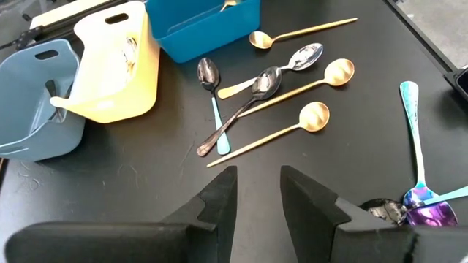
* **the dark silver spoon located at (265, 86) depth along approach from the fingertips (centimeters):** 24.6
* **approach-axis distance from fingertips to the gold spoon handle located at (285, 131) (centimeters):** 20.5
* **L/R of the dark silver spoon located at (265, 86) w.r.t. gripper:** right
* **required lateral move for the gold spoon handle located at (285, 131):** right
